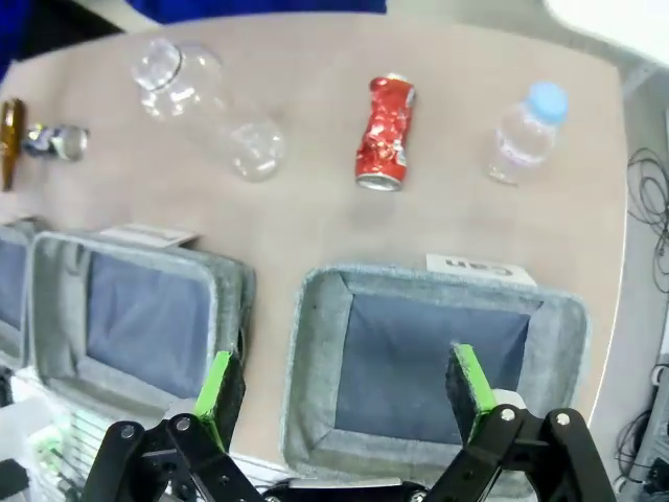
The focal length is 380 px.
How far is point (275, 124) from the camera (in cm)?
44.3
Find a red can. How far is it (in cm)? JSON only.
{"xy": [383, 133], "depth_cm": 38.8}
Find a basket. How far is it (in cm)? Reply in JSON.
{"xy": [314, 357], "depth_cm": 40.9}
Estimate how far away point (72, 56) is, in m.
0.52
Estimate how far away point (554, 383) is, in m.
0.35
